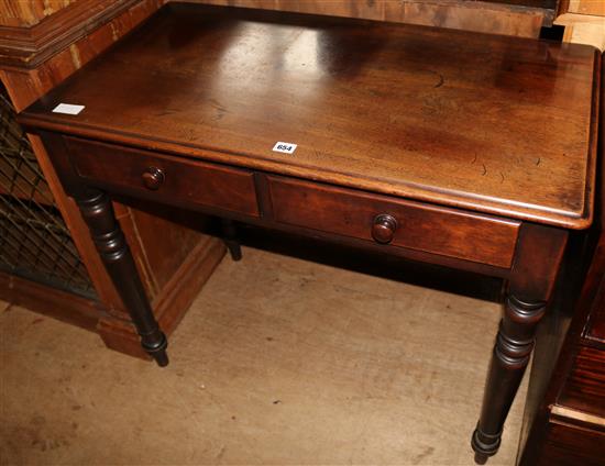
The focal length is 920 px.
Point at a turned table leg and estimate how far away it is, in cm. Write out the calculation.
Location: (517, 330)
Endpoints: (480, 462), (546, 226)
Span in the image = √((546 - 480)² + (462 - 226)²) = 245 px
True span ≈ 41.3 cm
Depth = focal length · true span / span in the image = 920 · 41.3 / 245 = 155.1 cm
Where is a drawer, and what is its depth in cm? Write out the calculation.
Location: (394, 222)
Endpoints: (271, 196), (515, 244)
Span in the image = √((515 - 271)² + (244 - 196)²) = 249 px
True span ≈ 41.2 cm
Depth = focal length · true span / span in the image = 920 · 41.2 / 249 = 152.2 cm
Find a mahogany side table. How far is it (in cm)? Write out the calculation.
Location: (341, 150)
Endpoints: (37, 101), (592, 189)
Span in the image = √((592 - 37)² + (189 - 101)²) = 562 px
True span ≈ 98.5 cm
Depth = focal length · true span / span in the image = 920 · 98.5 / 562 = 161.2 cm
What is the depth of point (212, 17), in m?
1.951
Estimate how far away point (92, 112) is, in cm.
167.2
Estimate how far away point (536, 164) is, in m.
1.466
